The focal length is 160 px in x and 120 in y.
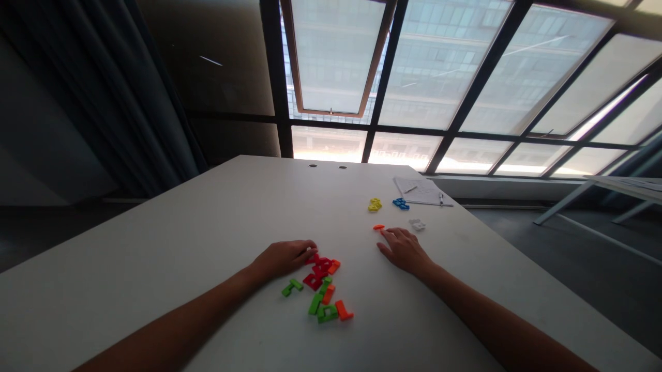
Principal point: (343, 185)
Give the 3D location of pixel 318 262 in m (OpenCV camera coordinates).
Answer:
(-0.061, 0.245, 0.389)

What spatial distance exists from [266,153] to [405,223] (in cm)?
158.7

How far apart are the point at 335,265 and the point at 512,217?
2600 mm

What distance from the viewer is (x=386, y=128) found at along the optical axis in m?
1.517

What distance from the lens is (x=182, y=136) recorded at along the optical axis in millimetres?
1360

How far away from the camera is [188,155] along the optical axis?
1.493 m

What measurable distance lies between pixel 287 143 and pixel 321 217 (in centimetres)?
127.5

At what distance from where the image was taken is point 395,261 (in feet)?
1.315

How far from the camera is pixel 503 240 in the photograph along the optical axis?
518mm

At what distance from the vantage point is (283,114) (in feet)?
4.702

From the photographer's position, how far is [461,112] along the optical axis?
4.997 feet

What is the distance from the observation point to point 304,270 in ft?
1.215

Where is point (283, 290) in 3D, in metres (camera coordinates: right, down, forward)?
(-0.122, 0.281, 0.324)

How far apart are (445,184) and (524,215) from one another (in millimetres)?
1213

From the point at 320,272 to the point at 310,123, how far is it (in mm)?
1521

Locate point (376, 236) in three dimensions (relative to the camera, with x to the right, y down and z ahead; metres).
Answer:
(0.099, 0.205, 0.488)

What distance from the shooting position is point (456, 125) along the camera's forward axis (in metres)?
1.609
